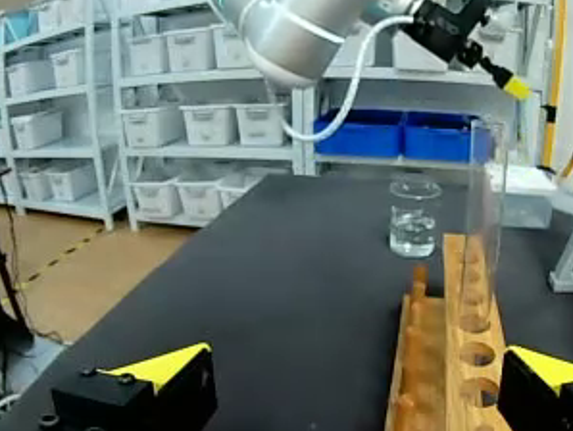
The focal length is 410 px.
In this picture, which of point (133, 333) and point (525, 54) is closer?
point (133, 333)

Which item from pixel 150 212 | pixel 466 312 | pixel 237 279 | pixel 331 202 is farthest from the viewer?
pixel 150 212

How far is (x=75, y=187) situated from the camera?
2.81m

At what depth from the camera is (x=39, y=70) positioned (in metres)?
2.56

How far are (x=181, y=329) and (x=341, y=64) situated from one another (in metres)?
1.72

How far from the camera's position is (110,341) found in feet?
1.19

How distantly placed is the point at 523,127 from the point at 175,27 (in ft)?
7.54

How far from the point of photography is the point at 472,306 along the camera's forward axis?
0.23 metres

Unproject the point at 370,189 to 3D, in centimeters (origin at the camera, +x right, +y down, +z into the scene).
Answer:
(15.5, -4.9, 74.6)

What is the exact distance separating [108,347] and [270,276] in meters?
0.20

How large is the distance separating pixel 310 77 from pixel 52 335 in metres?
1.69

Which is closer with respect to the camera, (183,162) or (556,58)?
(556,58)

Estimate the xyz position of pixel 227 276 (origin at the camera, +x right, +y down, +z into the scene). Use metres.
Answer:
(-0.071, 0.071, 0.477)

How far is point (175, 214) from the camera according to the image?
240.1 cm

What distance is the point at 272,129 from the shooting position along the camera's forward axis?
6.909ft

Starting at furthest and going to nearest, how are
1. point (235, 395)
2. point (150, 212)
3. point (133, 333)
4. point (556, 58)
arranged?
point (150, 212)
point (556, 58)
point (133, 333)
point (235, 395)

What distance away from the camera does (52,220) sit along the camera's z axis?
2.84 m

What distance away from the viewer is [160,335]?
1.220 ft

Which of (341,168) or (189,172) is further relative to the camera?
(189,172)

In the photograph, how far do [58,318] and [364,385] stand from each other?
1848 millimetres

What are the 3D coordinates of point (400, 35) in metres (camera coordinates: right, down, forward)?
(0.478, -0.794, 1.608)

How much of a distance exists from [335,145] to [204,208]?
0.85m

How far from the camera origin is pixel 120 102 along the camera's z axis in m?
2.26
